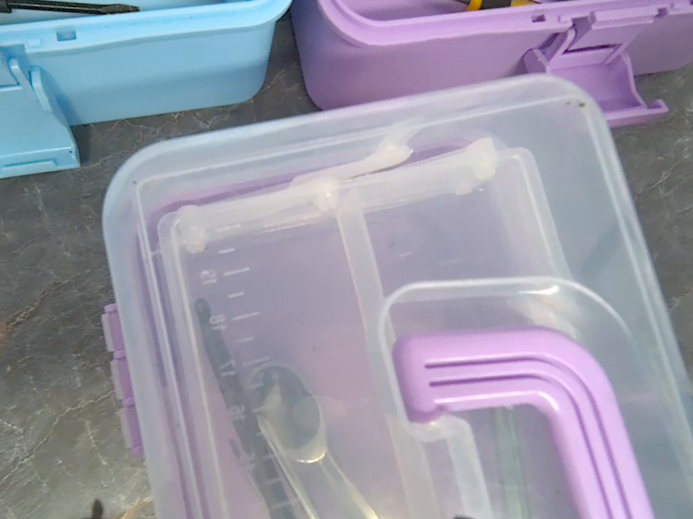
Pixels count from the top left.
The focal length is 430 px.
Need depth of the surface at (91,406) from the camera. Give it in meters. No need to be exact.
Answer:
0.19
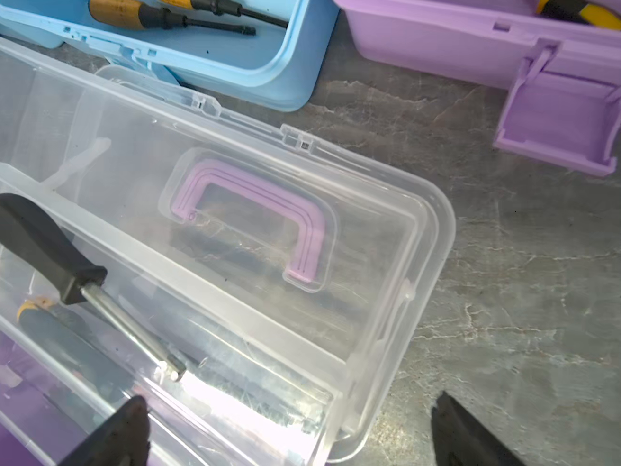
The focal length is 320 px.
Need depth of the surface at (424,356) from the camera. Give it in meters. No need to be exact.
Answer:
0.22
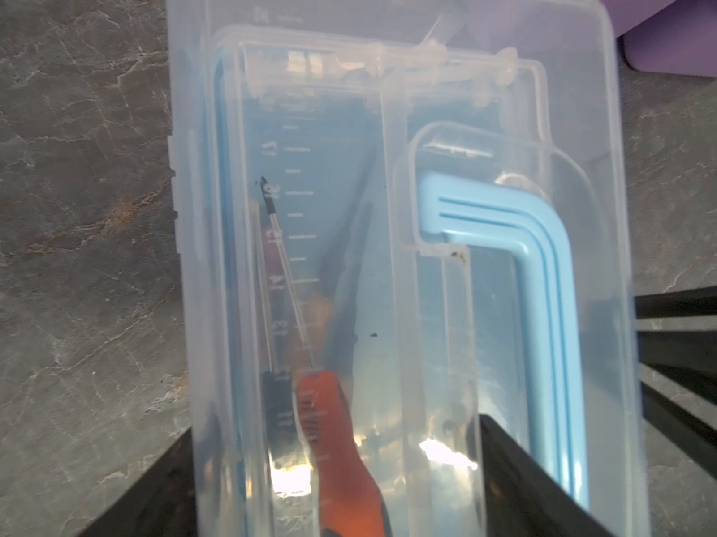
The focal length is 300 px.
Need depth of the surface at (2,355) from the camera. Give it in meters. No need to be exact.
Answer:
0.15
